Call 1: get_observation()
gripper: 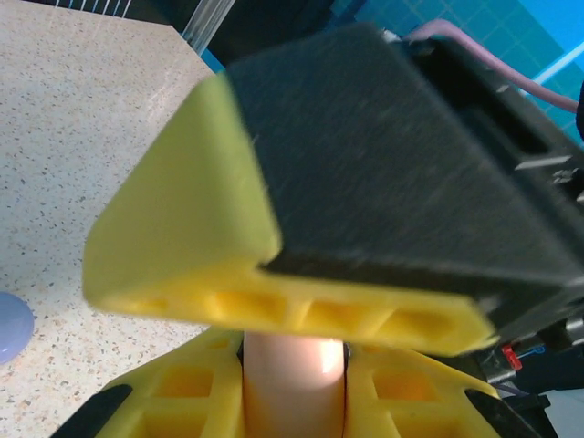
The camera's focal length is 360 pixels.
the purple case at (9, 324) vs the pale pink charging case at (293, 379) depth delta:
16.0 cm.
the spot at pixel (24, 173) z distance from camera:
30.8 cm.
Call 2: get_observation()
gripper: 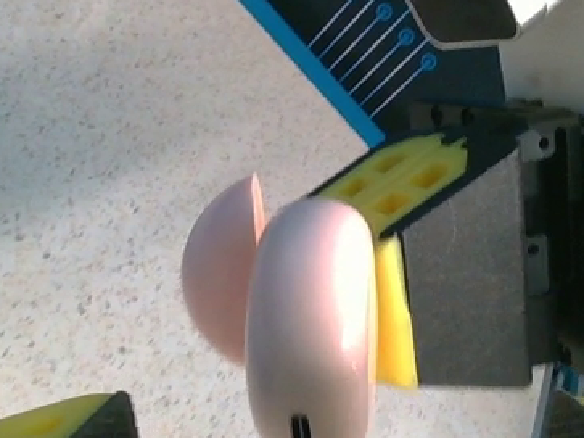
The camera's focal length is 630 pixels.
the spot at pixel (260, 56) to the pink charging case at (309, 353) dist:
56.6 cm.
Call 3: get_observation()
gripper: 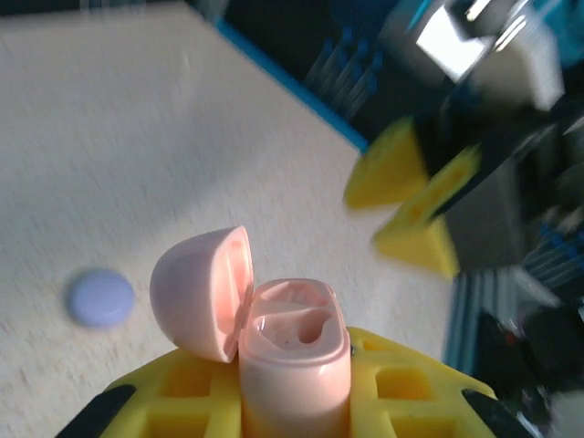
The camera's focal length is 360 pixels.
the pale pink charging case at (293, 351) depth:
5.9 cm.
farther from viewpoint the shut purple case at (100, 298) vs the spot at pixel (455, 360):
The spot at pixel (455, 360).
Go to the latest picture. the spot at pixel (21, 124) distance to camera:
37.0 cm.
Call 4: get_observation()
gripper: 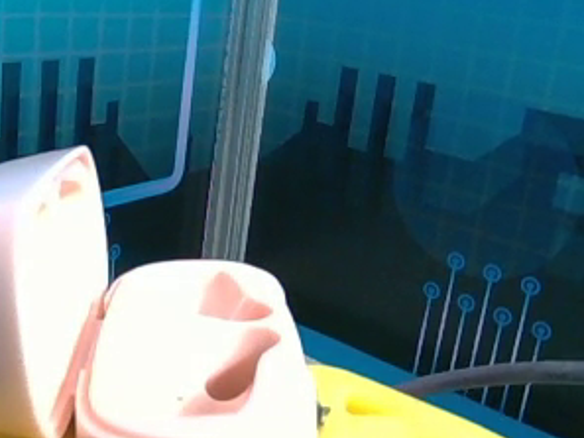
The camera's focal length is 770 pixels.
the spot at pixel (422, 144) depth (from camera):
79.6 cm.
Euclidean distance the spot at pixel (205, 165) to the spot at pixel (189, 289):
81.4 cm.
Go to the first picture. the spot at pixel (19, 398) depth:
22.0 cm.
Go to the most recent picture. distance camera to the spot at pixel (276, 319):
7.6 cm.
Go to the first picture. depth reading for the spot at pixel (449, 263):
3.6 cm.
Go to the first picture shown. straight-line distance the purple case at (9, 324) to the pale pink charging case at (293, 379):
24.3 cm.
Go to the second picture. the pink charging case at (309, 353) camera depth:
9.9 cm.
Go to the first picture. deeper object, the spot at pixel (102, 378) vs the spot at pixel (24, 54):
The spot at pixel (24, 54).
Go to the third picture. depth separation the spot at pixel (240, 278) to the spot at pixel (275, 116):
53.4 cm.
